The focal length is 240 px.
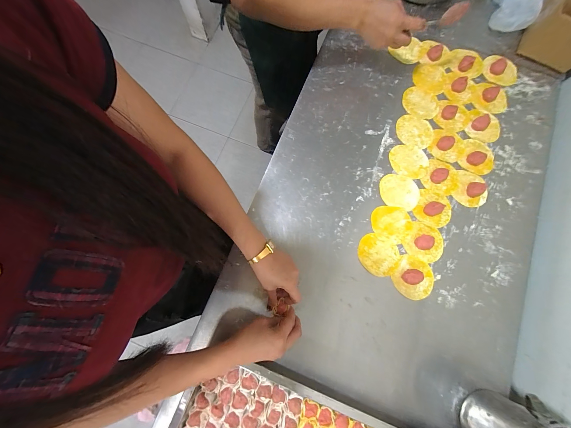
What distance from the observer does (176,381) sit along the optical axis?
321 mm

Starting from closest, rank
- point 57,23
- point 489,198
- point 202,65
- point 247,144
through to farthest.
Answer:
point 57,23
point 489,198
point 247,144
point 202,65

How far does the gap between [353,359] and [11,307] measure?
0.489m

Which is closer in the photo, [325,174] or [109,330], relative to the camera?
[109,330]

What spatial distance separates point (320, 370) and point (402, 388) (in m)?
0.156

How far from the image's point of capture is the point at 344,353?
0.464 m

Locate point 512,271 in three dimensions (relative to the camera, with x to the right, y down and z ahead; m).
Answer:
(0.479, 0.121, 0.507)

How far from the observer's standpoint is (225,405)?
41.2 centimetres

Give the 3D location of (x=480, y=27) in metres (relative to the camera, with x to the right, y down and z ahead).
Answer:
(0.513, -0.492, 0.632)

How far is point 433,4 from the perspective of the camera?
63.6 centimetres

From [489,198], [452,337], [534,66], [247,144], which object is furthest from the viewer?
[247,144]

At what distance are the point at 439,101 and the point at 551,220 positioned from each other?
1.153 feet

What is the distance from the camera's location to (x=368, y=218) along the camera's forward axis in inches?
20.54

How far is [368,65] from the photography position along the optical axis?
1.951 feet

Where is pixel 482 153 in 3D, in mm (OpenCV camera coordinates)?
(453, -139, 551)

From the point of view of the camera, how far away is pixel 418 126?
0.569 meters

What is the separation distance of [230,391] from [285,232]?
0.302m

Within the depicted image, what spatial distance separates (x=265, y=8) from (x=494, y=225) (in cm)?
64.6

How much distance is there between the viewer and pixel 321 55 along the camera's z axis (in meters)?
0.602

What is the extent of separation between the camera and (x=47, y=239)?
155 millimetres

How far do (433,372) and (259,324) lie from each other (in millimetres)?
357

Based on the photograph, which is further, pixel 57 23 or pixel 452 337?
pixel 452 337

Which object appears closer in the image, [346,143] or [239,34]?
[346,143]
